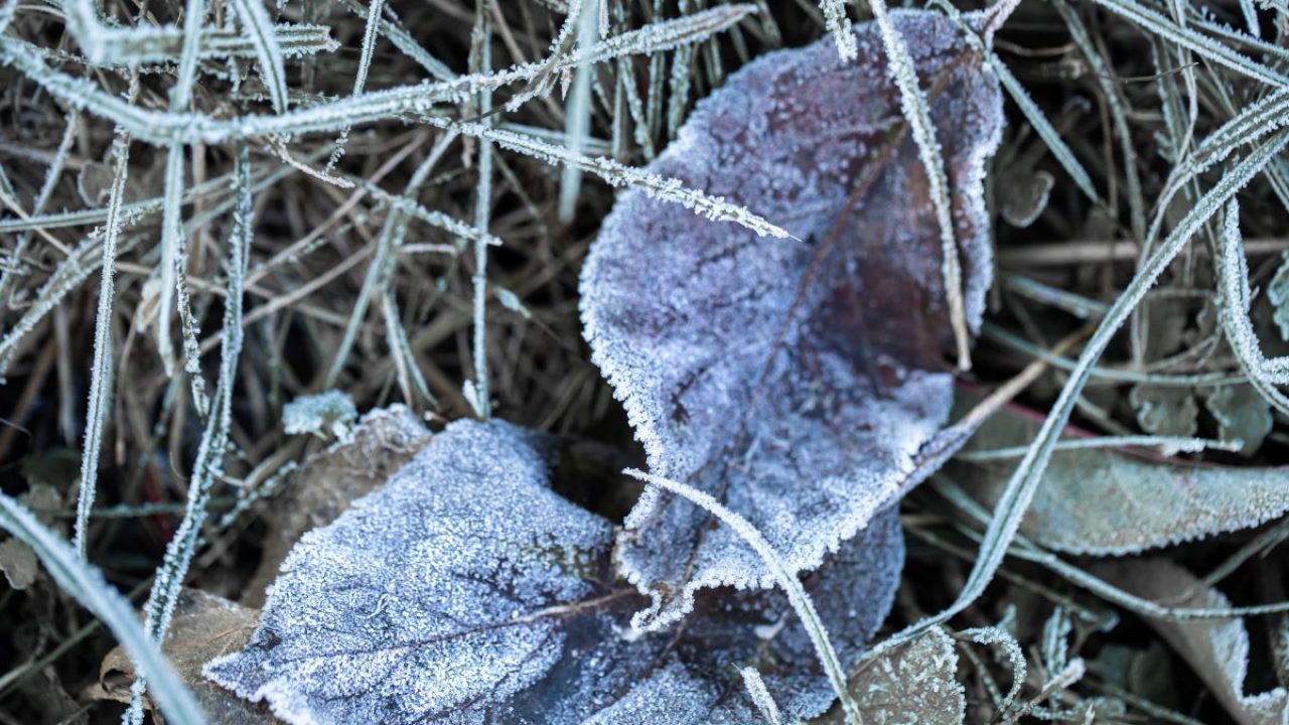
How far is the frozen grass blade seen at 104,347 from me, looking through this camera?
Approx. 17.7 cm.
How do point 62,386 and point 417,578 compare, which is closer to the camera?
Point 417,578.
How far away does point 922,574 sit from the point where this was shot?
Approx. 21.6 cm.
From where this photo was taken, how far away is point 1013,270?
Approx. 22.2 cm.
